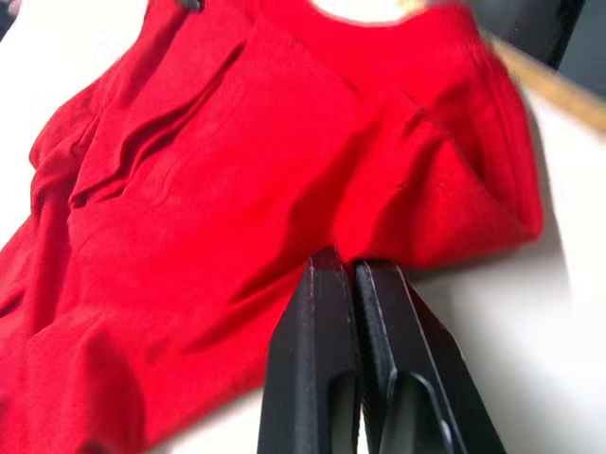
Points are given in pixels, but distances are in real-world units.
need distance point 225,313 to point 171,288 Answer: Roughly 0.035 m
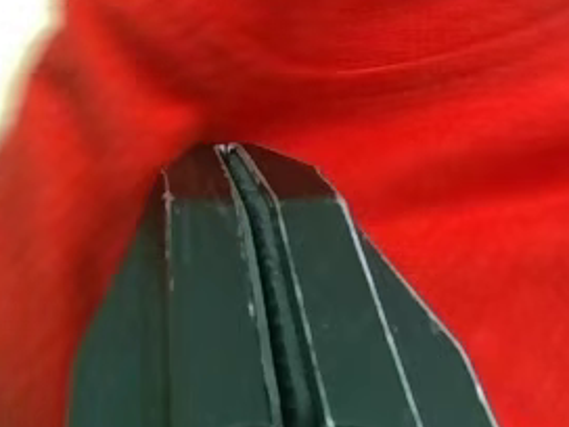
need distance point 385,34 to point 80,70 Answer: Roughly 0.041 m
